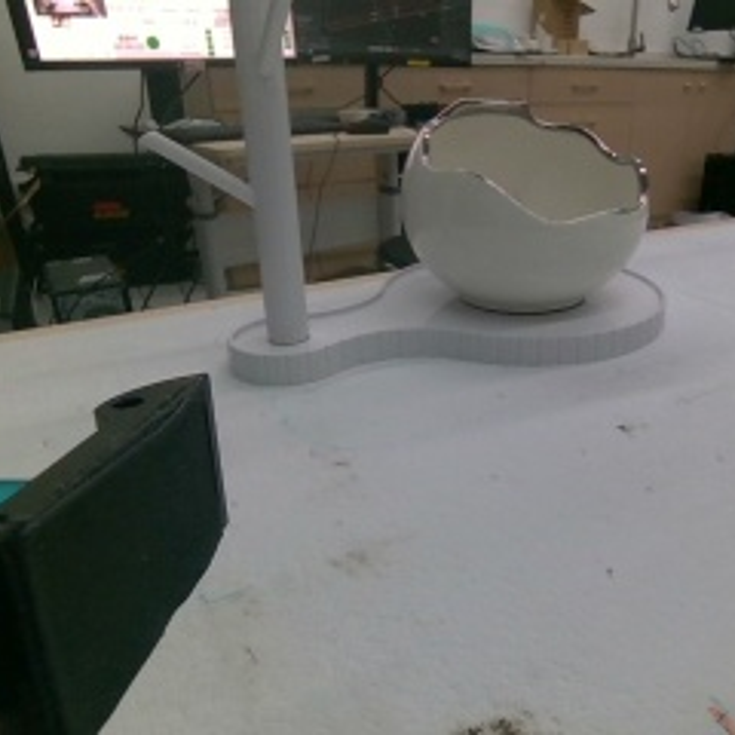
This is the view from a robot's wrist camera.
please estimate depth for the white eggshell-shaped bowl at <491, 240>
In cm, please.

32.4 cm

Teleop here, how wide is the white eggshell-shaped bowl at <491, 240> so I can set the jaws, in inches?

4.9 in

